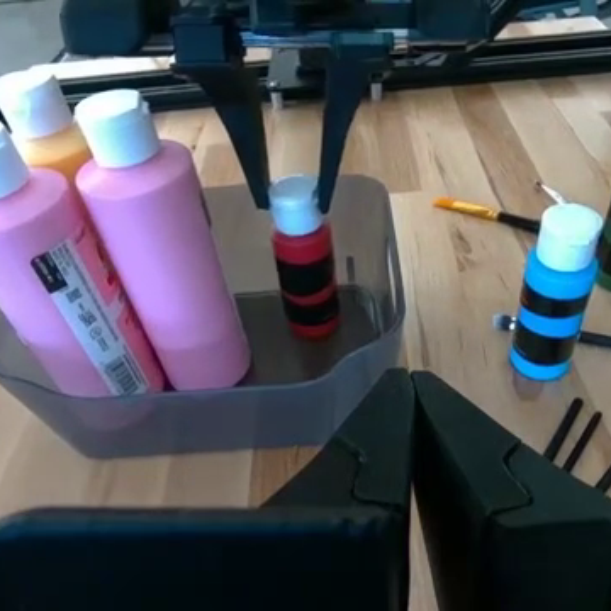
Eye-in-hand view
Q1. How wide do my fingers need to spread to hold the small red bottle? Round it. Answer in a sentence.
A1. Side to side, the width of the small red bottle is about 3 centimeters.

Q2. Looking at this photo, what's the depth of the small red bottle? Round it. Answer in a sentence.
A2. The small red bottle sits 29 centimeters from the camera.

